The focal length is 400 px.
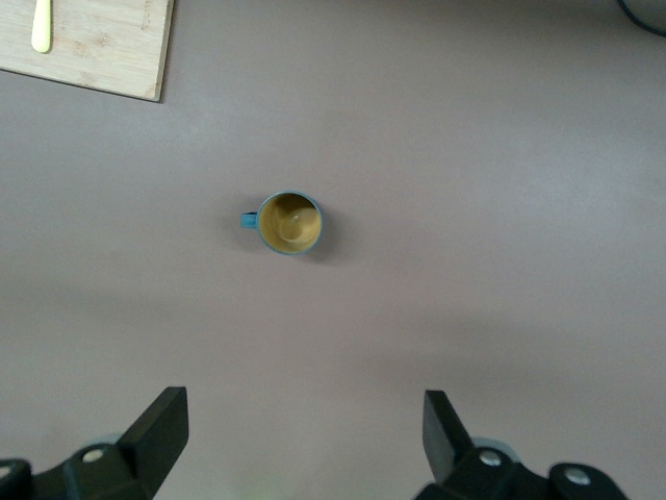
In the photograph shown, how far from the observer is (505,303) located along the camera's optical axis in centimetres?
62.2

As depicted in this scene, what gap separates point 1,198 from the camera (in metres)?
0.596

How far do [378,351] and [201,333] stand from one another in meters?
0.278

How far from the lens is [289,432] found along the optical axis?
651 mm

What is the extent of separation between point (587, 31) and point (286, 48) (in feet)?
1.407

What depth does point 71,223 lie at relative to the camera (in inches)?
23.70

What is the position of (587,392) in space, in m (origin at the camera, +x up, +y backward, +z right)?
(-0.226, -0.642, 0.405)

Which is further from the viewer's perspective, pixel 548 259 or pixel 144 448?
pixel 548 259

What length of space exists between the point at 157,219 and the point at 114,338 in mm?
202

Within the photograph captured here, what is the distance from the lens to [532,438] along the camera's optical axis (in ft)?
2.141

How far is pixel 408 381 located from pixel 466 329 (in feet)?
0.405

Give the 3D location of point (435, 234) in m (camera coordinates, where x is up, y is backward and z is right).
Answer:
(0.025, -0.607, 0.150)

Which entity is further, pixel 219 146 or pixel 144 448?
pixel 219 146

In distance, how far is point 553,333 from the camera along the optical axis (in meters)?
0.629

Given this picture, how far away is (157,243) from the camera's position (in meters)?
0.607

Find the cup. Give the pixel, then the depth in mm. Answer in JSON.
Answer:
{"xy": [290, 223], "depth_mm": 602}

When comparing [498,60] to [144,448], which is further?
[498,60]

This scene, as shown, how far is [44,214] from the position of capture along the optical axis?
60.0cm
